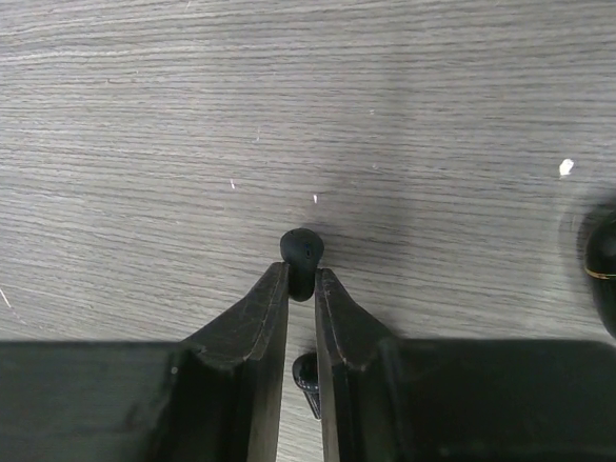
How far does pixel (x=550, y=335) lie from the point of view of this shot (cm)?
About 13.4 centimetres from the camera.

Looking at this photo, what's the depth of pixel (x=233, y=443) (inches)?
Roughly 2.4 inches.

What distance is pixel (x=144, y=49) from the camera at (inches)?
Around 6.4 inches.

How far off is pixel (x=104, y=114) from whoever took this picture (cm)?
The depth is 17.6 centimetres.

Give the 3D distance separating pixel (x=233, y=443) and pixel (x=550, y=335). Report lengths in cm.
Roughly 11.6 centimetres.

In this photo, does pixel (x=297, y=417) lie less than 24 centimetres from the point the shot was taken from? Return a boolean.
True

